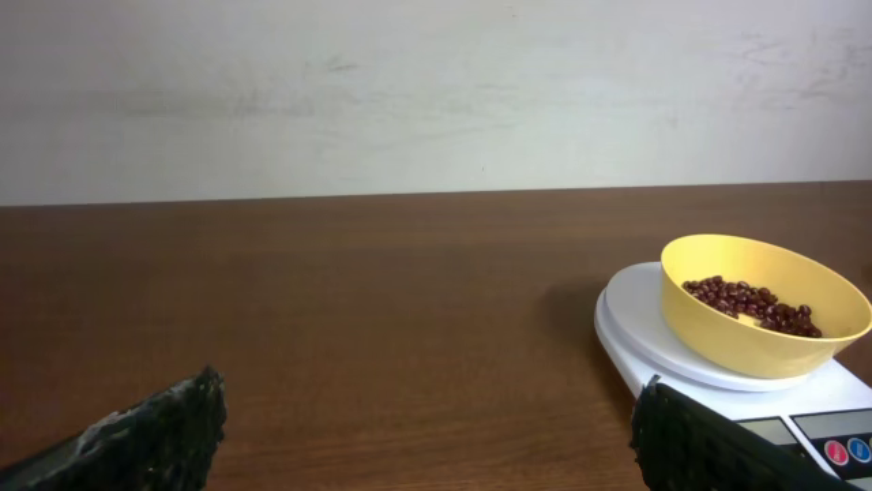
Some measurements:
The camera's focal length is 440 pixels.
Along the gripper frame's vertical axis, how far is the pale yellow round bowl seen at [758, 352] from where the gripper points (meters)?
The TCP, moving up or down in the gripper frame to center on the pale yellow round bowl seen at [758, 352], needs to go 0.099 m down.
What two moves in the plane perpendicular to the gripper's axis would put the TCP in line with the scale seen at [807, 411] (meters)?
Aligning the claw with the scale seen at [807, 411] in the gripper frame takes 0.235 m right and 0.143 m down.
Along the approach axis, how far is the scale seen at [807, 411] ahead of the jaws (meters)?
Around 0.132 m to go.
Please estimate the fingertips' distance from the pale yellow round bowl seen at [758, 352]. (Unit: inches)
The pale yellow round bowl seen at [758, 352] is 10.0 in away.
